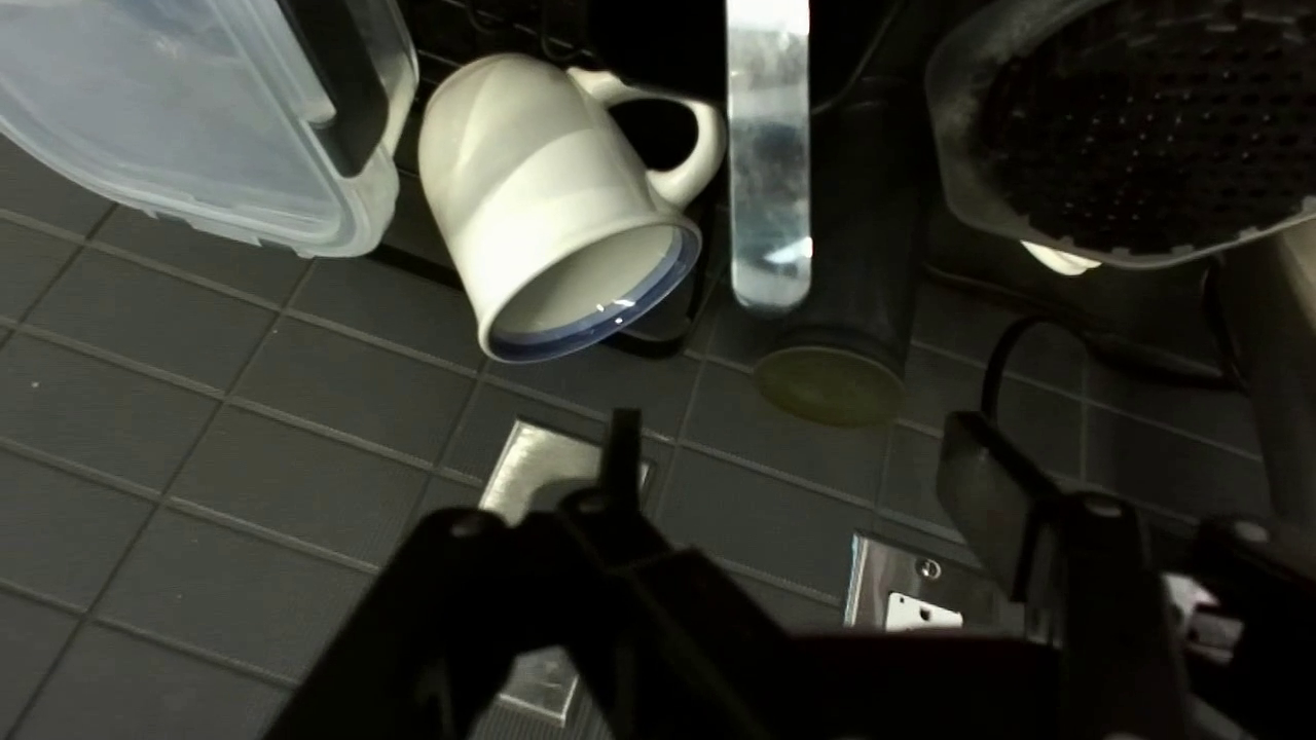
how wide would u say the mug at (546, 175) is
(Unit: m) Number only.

0.106

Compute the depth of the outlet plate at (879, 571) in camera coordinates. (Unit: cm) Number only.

34.2

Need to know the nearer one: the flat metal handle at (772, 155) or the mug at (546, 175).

flat metal handle

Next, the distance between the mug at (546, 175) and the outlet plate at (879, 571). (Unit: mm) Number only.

227

